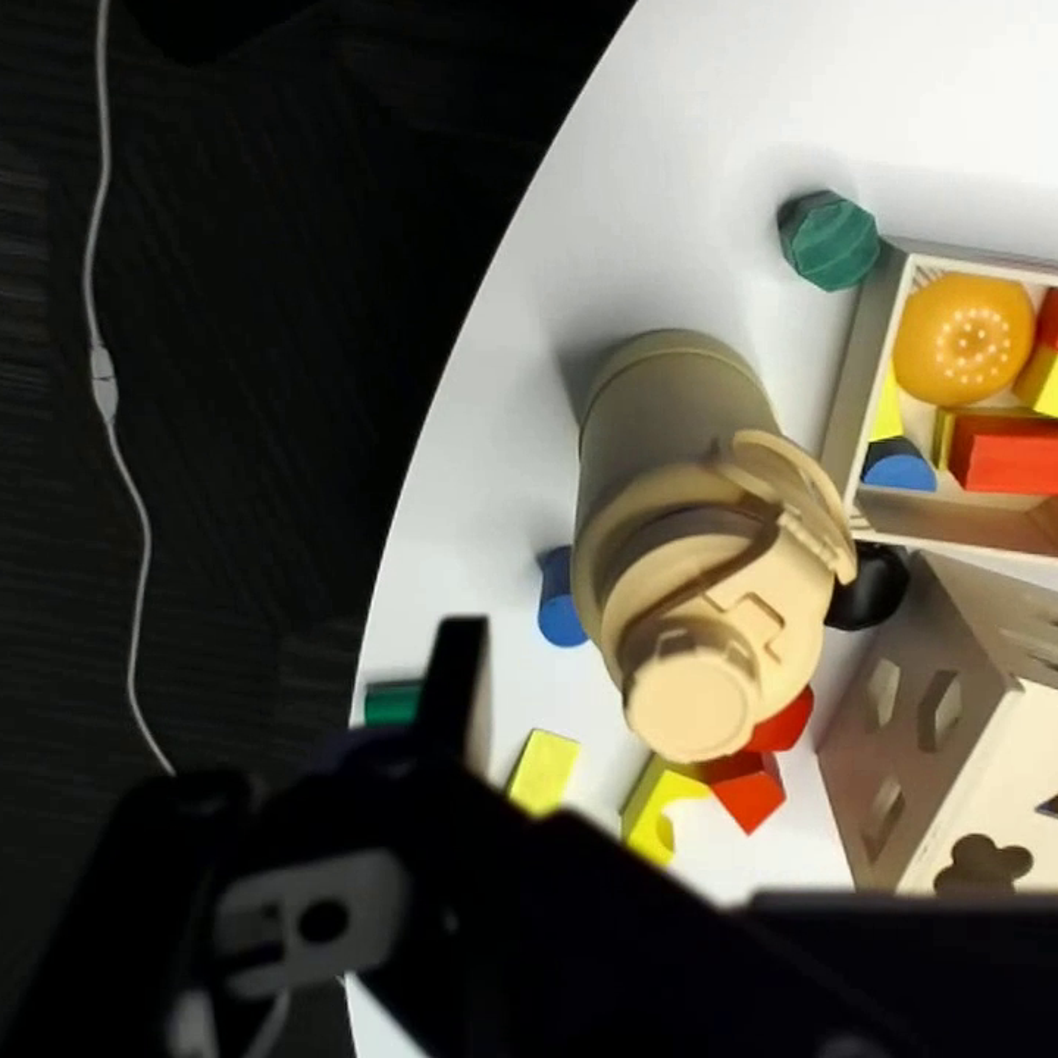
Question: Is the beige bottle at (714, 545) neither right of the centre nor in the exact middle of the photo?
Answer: no

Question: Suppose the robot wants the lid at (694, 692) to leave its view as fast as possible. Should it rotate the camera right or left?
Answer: left

